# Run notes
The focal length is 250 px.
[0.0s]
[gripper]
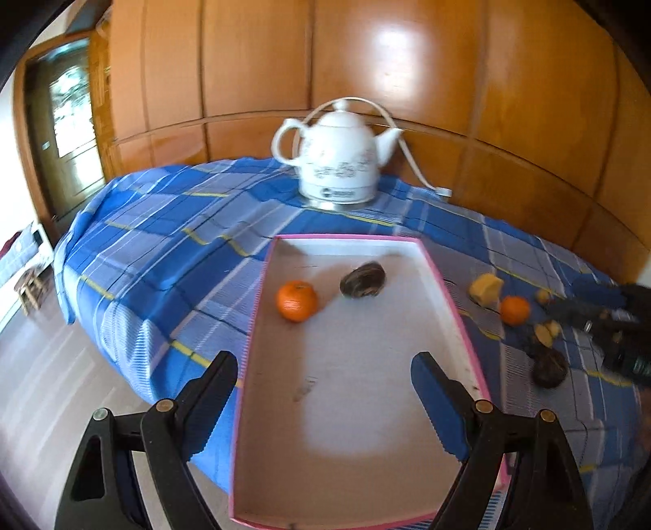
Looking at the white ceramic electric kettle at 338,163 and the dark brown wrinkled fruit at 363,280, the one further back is the white ceramic electric kettle.
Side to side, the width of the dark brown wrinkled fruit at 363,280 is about 3.2 centimetres.
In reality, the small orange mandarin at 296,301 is 3.9 centimetres wide.
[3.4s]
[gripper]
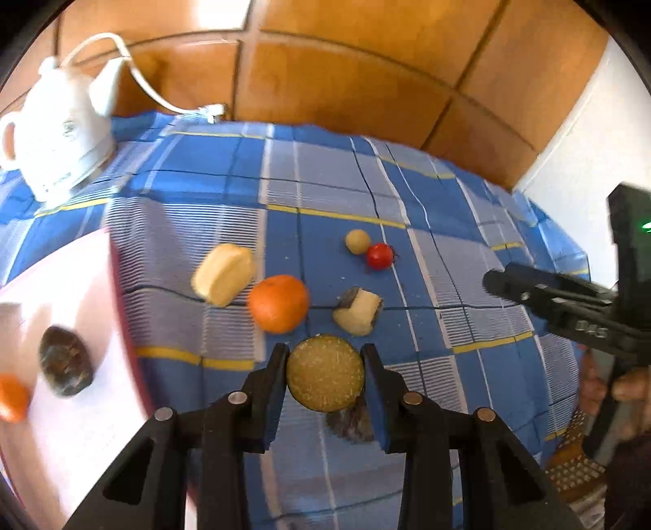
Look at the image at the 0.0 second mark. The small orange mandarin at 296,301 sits 22.3 centimetres from the camera.
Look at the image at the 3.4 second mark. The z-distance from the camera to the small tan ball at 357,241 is 23.4 centimetres.
